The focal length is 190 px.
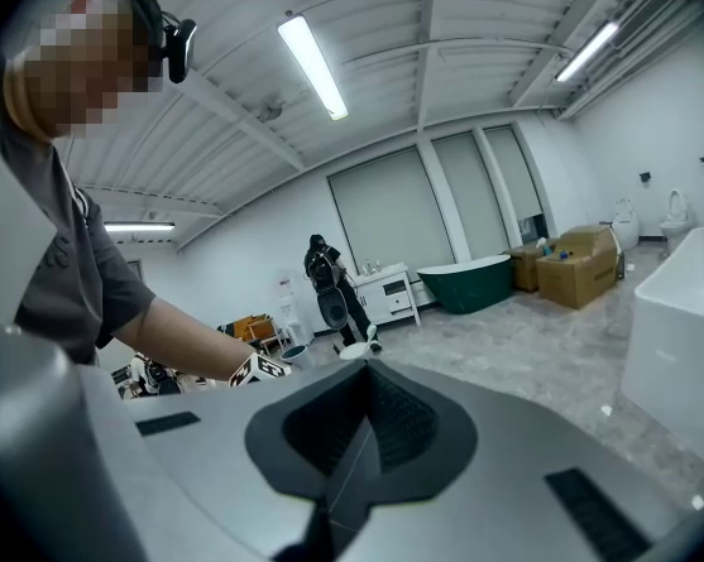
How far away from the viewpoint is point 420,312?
2.795 meters

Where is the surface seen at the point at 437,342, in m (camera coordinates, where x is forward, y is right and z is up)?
(1.821, 0.878, -0.653)

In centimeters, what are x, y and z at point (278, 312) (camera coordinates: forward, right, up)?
(342.6, -135.2, -59.0)

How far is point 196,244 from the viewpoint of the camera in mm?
3697

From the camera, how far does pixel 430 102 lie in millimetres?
1890

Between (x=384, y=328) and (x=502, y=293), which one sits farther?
(x=384, y=328)

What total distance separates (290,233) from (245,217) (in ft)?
3.440

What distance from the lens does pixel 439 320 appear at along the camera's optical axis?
2.310 metres

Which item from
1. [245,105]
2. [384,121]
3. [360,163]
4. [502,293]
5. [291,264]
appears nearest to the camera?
[245,105]

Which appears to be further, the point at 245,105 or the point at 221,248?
the point at 221,248

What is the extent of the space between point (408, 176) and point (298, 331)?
3.067 meters

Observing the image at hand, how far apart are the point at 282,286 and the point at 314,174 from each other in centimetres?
192.9

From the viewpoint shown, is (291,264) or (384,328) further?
(291,264)

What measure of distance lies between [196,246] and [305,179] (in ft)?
9.909

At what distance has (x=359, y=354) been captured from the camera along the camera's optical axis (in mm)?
471

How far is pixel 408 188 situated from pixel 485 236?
1.446 meters

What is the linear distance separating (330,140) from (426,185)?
5.353 feet

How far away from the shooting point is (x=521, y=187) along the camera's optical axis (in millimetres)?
2239

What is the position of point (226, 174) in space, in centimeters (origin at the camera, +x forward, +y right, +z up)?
(232.8, -188.3, 152.9)

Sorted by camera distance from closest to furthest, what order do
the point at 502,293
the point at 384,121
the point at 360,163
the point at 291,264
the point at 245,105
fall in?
the point at 245,105, the point at 502,293, the point at 384,121, the point at 360,163, the point at 291,264

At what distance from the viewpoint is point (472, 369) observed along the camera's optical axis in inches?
49.24

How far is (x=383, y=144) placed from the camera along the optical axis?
2553 millimetres

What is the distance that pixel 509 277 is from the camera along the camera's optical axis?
1963 mm
